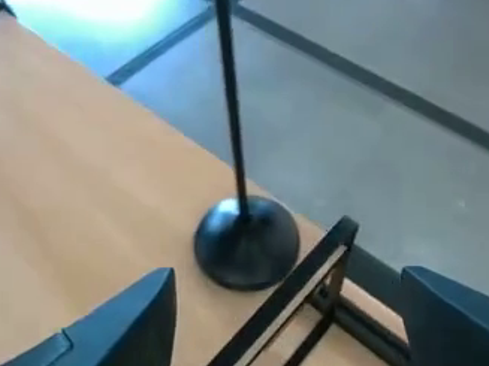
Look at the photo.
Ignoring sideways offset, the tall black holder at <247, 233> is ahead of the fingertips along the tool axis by 7.2in.
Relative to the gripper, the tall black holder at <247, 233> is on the left.
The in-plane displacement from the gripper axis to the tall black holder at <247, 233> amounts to 0.6in to the left and 2.5in down.
